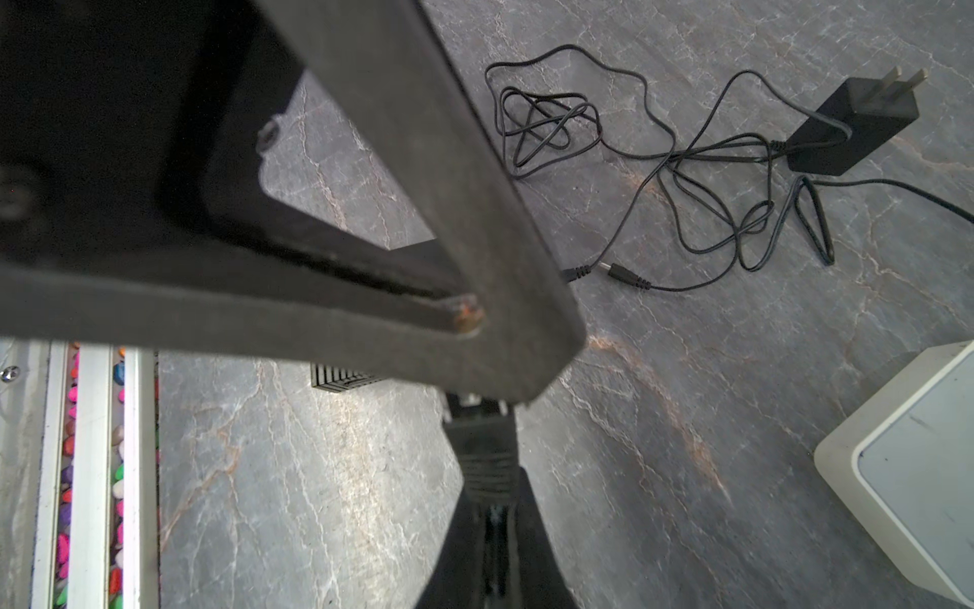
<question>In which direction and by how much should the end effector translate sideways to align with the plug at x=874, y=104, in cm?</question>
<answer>22 cm to the right.</answer>
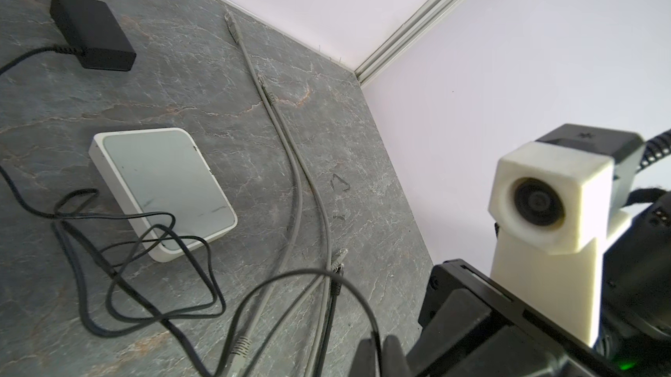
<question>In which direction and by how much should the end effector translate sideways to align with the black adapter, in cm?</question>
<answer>24 cm to the left.</answer>
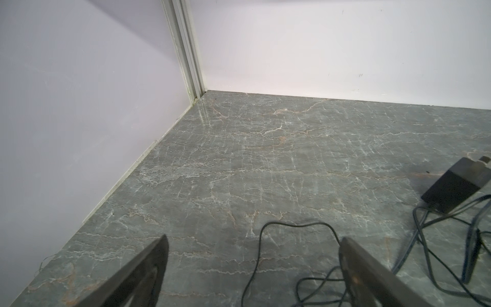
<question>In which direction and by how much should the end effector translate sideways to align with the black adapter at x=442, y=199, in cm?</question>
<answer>22 cm to the right.</answer>
